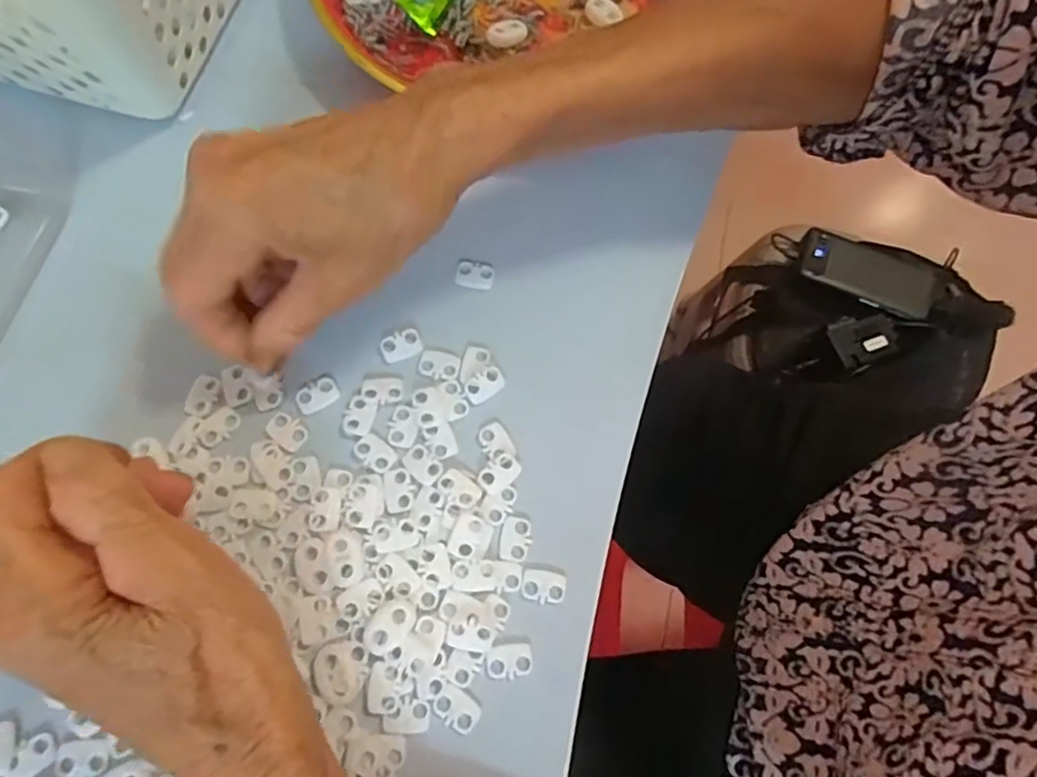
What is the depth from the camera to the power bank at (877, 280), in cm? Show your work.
Opposite edges: (799, 253), (936, 298)
Physical size parallel to the image plane ≈ 16.6 cm
Apparent size = √((936 − 799)² + (298 − 253)²) = 144 px
Focal length ≈ 650 px
Depth = focal length × physical size / apparent size = 650 × 16.6 / 144 = 74.9 cm
